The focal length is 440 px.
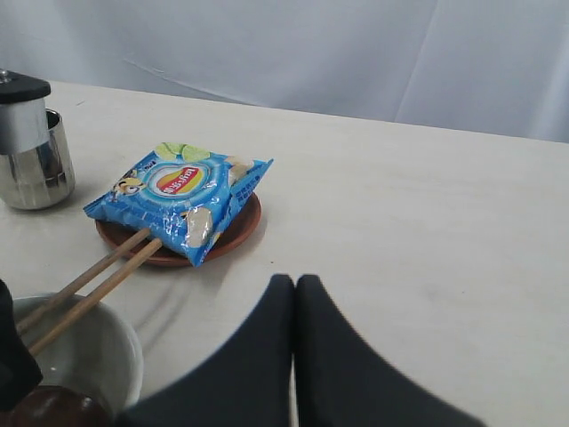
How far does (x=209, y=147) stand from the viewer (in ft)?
1.939

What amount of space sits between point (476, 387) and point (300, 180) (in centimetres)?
29.3

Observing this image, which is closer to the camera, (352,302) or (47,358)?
(47,358)

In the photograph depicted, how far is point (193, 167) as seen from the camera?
1.402ft

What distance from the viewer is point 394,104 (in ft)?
2.885

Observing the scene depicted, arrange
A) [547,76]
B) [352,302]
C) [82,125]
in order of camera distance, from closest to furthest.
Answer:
[352,302] < [82,125] < [547,76]

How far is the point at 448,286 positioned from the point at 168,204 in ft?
0.858

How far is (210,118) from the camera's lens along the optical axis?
2.198 ft

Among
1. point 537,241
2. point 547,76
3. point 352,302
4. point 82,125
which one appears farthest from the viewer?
point 547,76

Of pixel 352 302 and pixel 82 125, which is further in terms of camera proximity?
pixel 82 125

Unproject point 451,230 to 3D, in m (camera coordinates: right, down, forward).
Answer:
(0.179, 0.038, 0.469)

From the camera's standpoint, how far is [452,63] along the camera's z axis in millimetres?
824

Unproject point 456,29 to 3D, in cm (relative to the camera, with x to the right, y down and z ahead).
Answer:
(31.0, -29.7, 79.2)

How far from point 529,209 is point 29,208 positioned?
54.4 cm

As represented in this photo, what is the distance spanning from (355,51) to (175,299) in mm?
634

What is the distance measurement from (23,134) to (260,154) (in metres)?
0.300

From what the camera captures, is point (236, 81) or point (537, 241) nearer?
point (537, 241)

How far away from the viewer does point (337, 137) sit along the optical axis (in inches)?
25.36

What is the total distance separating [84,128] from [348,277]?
433 millimetres

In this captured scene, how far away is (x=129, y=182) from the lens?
16.33 inches

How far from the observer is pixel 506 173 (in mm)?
588

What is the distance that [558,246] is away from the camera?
0.460 metres

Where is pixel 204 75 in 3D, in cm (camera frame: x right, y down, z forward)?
(-16.3, -24.7, 90.2)
